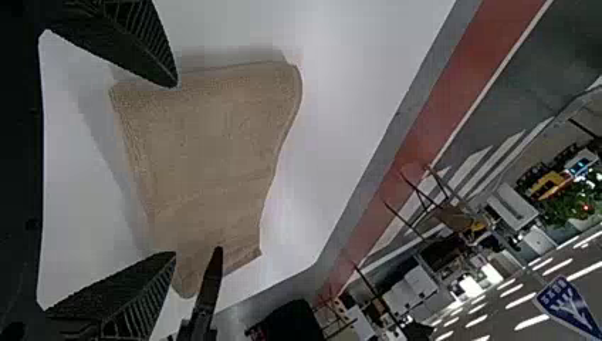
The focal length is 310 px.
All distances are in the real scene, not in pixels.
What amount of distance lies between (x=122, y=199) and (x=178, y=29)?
0.713 feet

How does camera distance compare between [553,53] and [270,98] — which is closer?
[270,98]

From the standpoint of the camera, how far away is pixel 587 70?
425.1 cm

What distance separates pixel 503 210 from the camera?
6.796 meters

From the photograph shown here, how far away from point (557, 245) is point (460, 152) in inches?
248.21

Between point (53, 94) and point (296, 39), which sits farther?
point (296, 39)

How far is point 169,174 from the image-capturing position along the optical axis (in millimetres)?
355

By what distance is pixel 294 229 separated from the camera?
67.7 cm

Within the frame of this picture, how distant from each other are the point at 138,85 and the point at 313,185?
1.185ft

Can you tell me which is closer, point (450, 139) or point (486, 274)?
point (450, 139)

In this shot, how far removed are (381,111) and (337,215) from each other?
320 mm

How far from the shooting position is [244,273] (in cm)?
71.0

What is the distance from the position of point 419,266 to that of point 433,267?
0.360 meters

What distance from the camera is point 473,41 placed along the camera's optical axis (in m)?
2.136

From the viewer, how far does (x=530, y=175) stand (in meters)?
7.537

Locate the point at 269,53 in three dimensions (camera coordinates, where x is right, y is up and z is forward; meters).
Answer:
(-0.033, 0.121, 0.319)

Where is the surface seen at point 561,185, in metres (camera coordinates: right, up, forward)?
(6.250, -0.386, 7.304)

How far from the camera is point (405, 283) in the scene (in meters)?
8.276

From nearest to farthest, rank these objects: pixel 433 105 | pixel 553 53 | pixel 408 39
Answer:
pixel 408 39
pixel 433 105
pixel 553 53

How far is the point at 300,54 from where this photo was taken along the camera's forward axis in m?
0.340

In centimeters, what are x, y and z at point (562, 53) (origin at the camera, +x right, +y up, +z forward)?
(280.5, 124.4, 326.2)

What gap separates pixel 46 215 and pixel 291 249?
1.700 ft

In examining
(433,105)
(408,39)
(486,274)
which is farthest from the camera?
(486,274)
